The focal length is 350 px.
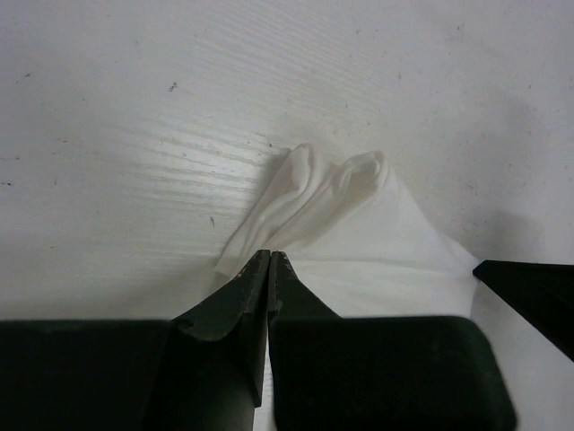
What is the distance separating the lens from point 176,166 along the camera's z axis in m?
0.16

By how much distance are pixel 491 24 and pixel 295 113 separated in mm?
210

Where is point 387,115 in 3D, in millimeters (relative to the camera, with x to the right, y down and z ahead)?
(69, -68, 226)

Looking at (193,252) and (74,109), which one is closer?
(74,109)

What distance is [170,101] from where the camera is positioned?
161mm

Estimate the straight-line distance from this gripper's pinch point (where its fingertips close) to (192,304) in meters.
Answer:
0.05

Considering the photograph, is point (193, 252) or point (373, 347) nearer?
point (373, 347)

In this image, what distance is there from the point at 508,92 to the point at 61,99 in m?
0.33

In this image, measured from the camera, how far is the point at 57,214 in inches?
5.52

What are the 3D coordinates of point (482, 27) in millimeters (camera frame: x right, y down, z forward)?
(160, -153, 275)

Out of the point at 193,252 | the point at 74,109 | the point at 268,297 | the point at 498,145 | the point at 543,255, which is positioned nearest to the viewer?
the point at 268,297

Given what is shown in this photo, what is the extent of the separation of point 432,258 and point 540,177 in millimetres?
171

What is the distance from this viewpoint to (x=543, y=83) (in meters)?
0.32

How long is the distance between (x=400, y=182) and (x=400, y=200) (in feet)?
0.04

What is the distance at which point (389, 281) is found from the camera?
22.1cm

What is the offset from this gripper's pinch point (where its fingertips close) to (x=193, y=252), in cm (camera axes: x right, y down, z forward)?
(-3.7, -0.1, 1.7)

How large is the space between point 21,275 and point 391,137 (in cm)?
21.1

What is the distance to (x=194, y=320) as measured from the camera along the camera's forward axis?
77 mm

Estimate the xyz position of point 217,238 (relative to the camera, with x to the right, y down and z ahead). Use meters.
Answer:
(-0.031, 0.009, 0.172)

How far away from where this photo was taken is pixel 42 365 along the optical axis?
31 millimetres

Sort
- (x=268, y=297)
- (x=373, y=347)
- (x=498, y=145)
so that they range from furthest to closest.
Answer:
(x=498, y=145), (x=268, y=297), (x=373, y=347)

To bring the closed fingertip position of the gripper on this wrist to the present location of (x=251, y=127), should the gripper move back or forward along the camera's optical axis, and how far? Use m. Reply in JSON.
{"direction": "forward", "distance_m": 0.031}

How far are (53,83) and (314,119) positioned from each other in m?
0.13

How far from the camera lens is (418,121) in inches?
9.46

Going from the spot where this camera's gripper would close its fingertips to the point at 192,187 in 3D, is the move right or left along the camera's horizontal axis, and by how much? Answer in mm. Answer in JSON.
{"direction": "left", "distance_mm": 37}

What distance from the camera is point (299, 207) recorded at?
185 millimetres

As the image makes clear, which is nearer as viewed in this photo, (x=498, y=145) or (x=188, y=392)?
(x=188, y=392)
